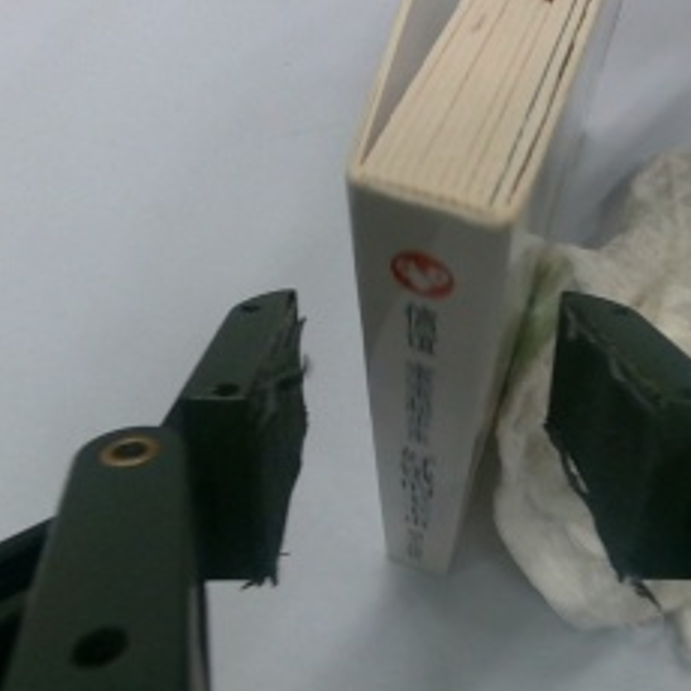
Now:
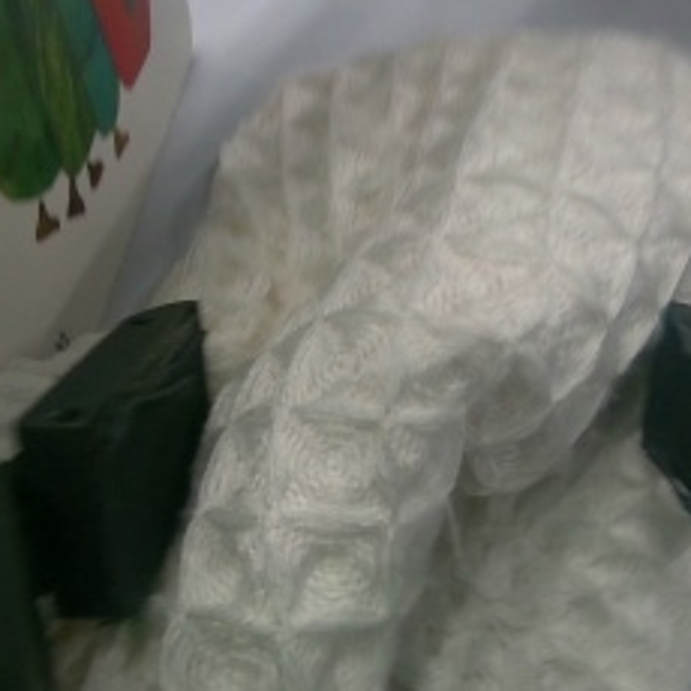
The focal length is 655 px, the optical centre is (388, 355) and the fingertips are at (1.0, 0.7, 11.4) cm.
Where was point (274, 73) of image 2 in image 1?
[637, 148]
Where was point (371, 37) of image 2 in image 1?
out of view
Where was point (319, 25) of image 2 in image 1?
[666, 122]
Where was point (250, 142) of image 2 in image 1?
[647, 185]
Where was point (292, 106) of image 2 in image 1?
[676, 167]
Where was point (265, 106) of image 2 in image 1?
[662, 164]
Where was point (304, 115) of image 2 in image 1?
[685, 172]
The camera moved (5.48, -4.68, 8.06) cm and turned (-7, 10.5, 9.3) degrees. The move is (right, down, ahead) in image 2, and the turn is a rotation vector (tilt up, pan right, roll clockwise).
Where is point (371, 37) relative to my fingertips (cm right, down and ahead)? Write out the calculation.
Same point in image 1: out of view, so can't triangulate
Depth ≈ 16.2 cm
Right of the camera = (x - centre x) · depth / focal length = (371 - 388) · 16.2 / 655 = -0.4 cm
Down from the camera = (y - centre y) · depth / focal length = (37 - 355) · 16.2 / 655 = -7.9 cm
Offset = (right, down, depth) - fingertips = (-0.4, -7.9, 16.2) - (1.0, 0.7, 11.4) = (-1.4, -8.6, 4.8) cm
Between the fingers? no
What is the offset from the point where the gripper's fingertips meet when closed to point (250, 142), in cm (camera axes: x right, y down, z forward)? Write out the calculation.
Same point in image 1: (647, 185)
Lens distortion: small
Without the rotation = (647, 185) rotated by (7, -10.5, -9.3) degrees = (488, 77)
Disparity in x = 488 - 250 = 238 px
Pixels from centre = 488 - 388 = 100 px
Depth = (focal length · move right - pixels from centre · move ahead) / disparity = (655 · 5.48 - 100 · 8.06) / 238 = (3589.4 - 806) / 238 = 2783.4 / 238 = 11.7 cm
Right of the camera = (x - centre x) · depth / focal length = (250 - 388) · 11.7 / 655 = -2.5 cm
Down from the camera = (y - centre y) · depth / focal length = (142 - 355) · 11.7 / 655 = -3.8 cm
Offset = (right, down, depth) - fingertips = (-2.5, -3.8, 11.7) - (1.0, 0.7, 11.4) = (-3.5, -4.5, 0.3) cm
Between the fingers? no
